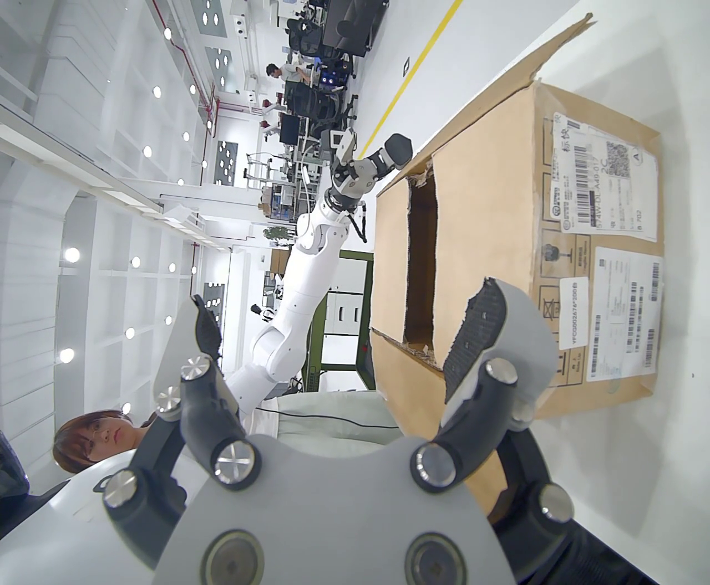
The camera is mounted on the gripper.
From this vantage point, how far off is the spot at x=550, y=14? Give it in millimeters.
The depth of the spot at x=550, y=14 is 883 millimeters.
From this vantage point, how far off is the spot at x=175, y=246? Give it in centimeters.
From the viewpoint of this photo, the spot at x=175, y=246 is 680.5 centimeters away.
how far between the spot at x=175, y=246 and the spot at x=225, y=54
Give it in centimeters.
The spot at x=225, y=54 lies at a distance from the spot at x=175, y=246 of about 468.8 centimeters.
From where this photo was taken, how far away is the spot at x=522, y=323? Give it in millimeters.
The distance from the camera to the spot at x=522, y=323 is 79 millimeters.
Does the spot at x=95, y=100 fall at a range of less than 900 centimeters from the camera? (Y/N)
Y.
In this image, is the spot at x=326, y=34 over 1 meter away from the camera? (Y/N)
Y.
